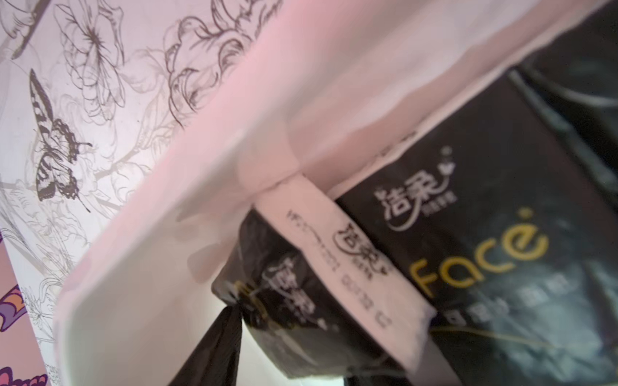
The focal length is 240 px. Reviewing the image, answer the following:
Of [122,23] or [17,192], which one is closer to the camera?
[122,23]

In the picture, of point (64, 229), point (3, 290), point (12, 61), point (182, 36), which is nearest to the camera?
point (182, 36)

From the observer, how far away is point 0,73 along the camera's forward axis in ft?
0.487

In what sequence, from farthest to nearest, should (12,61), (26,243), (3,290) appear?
(3,290), (26,243), (12,61)

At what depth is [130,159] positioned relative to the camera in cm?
12.6

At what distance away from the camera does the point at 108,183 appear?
5.42 inches

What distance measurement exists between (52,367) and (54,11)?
337 mm

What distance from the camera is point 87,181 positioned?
145 millimetres

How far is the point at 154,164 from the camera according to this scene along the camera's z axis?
121mm

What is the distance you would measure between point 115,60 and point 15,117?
123 millimetres

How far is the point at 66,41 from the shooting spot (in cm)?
11.9

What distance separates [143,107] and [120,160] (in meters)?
0.037

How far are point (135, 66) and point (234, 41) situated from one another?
5.8cm

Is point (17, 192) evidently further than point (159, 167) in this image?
Yes

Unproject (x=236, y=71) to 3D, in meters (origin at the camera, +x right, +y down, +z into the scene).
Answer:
(-0.028, -0.044, 0.091)

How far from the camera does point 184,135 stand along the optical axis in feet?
0.349

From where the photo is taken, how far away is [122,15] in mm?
103

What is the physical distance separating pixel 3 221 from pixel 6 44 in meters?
0.162

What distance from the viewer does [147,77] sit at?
10.7 centimetres

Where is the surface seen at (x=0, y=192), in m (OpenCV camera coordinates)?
(-0.270, 0.000, 0.194)

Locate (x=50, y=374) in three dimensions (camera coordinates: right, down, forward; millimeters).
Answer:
(-294, 194, 264)

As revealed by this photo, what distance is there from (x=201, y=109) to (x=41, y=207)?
18.3cm
